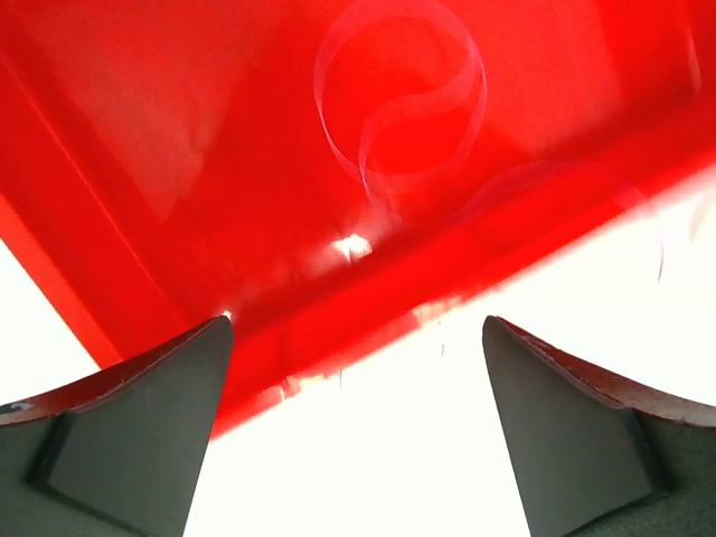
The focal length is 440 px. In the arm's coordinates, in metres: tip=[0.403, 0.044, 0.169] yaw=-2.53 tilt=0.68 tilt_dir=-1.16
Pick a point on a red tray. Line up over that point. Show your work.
Red tray: pixel (321, 172)
Spot straight below the gripper: (324, 252)
Error right in the picture ≈ 0.000 m
Error up in the picture ≈ 0.052 m
Picture right, in the arm's axes = (cos(yaw), sin(yaw)) = (cos(-2.53), sin(-2.53)) = (-0.819, -0.574)
Picture up, in the arm's axes = (-sin(yaw), cos(yaw)) = (0.574, -0.819)
Move = error right · picture right + error up · picture up = 0.000 · (-0.819, -0.574) + 0.052 · (0.574, -0.819) = (0.030, -0.043) m
Target = tip + move = (0.403, 0.044) + (0.030, -0.043) = (0.433, 0.001) m
Distance to move = √(0.030² + (-0.043)²) = 0.052 m
Lined up before moving (within 0.02 m)? 0.052 ≥ 0.02, so no
